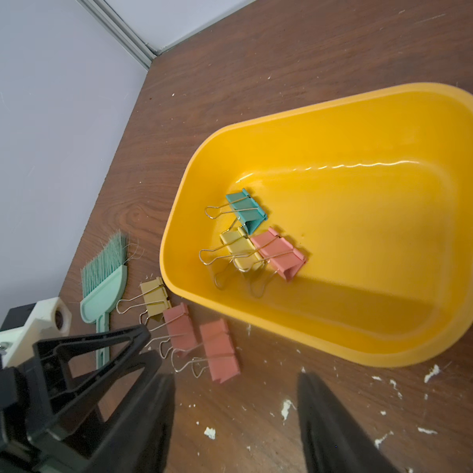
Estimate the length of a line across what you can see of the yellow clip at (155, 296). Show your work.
Actual size ~ 5.2 cm
Edge pixels: (150, 280), (162, 317)
Size in the image = sqrt((162 - 150)**2 + (317 - 280)**2) = 39 px
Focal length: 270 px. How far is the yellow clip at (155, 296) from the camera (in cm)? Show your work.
Distance from the camera = focal length * actual size / size in the image = 270 * 5.2 / 39 = 36.0 cm
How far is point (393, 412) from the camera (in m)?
0.175
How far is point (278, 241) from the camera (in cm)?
26.1
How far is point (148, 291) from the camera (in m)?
0.352
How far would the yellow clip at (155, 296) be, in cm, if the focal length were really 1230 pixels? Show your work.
Distance from the camera = focal length * actual size / size in the image = 1230 * 5.2 / 39 = 164.0 cm
